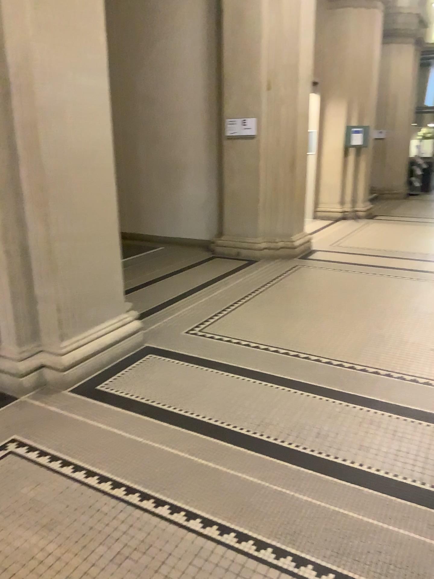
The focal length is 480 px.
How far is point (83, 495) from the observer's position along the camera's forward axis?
2133 millimetres

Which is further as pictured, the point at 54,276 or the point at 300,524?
the point at 54,276

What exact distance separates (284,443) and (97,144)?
7.09 ft

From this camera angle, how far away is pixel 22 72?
2709 millimetres

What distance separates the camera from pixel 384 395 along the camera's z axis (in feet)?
9.68

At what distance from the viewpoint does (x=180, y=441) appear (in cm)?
253

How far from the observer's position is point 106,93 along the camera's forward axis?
312cm

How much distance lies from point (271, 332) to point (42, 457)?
2.11m

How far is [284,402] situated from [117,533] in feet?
4.31

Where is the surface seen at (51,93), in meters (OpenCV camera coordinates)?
(-0.96, -1.12, 2.82)

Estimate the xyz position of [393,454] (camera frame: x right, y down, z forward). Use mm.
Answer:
(879, 849, 2381)

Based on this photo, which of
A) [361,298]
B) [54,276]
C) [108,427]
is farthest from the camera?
[361,298]

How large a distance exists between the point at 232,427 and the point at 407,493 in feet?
3.05

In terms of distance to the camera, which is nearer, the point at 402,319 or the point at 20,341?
the point at 20,341

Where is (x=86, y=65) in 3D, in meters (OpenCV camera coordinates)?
(-0.80, -1.34, 2.95)

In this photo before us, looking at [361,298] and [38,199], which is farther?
[361,298]

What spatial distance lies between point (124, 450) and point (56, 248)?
4.41ft

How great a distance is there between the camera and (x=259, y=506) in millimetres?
2055

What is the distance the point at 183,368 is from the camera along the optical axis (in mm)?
3359

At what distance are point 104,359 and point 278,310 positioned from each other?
5.84ft

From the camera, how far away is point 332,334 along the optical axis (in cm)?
391

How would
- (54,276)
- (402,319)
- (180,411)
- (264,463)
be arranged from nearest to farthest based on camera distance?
(264,463) < (180,411) < (54,276) < (402,319)

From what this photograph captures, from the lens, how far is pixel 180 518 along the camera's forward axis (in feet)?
6.55
